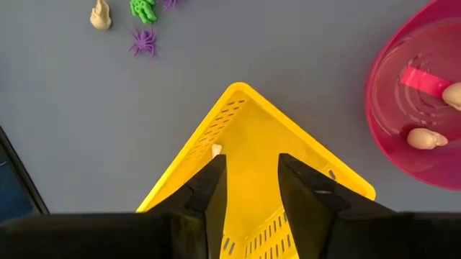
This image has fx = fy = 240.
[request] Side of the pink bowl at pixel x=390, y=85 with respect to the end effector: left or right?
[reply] Right, judging by the image.
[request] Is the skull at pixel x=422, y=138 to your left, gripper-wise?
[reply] no
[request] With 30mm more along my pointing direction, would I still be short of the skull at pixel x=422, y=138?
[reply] yes
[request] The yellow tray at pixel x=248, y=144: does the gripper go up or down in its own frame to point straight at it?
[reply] It's down in the gripper's frame.
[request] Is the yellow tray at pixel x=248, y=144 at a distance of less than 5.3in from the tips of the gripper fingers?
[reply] yes
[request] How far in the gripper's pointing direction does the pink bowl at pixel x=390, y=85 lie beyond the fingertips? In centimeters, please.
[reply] That'd be 7.5cm.
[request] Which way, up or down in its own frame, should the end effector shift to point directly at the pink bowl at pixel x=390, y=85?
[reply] Move the gripper up.
